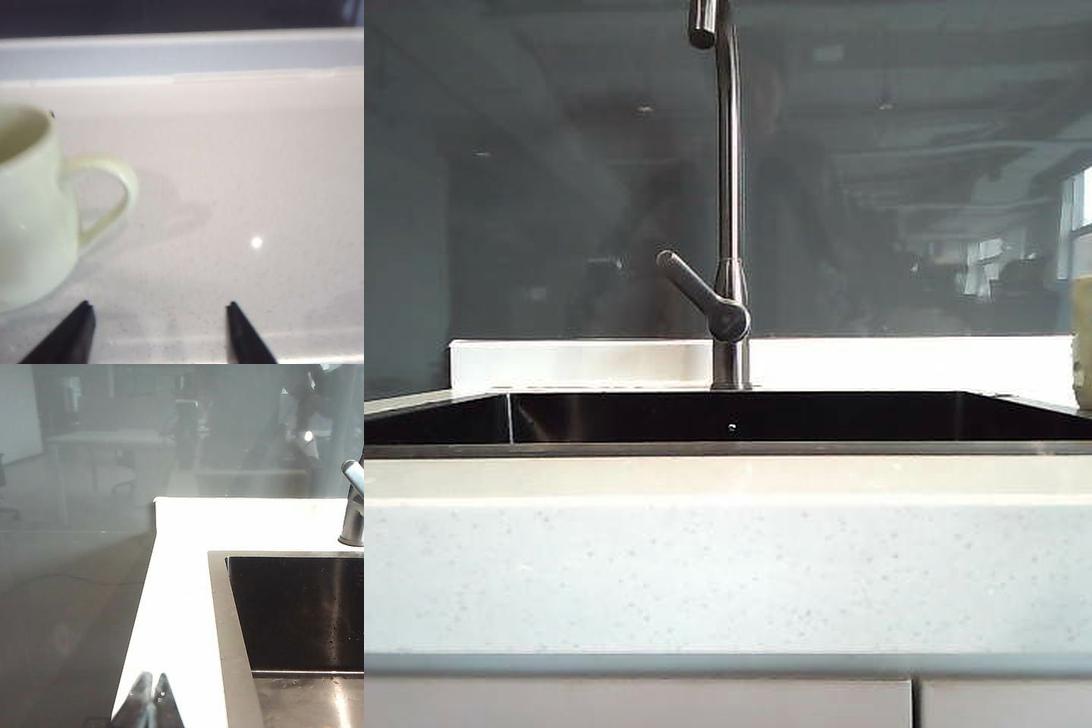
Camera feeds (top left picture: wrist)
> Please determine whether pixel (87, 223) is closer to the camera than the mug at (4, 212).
No
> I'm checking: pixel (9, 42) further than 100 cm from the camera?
No
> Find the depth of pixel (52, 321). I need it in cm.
18.6 cm
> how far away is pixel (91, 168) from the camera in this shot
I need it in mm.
174 mm
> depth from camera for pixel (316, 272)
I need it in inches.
8.0 in
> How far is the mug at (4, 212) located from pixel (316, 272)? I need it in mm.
170 mm
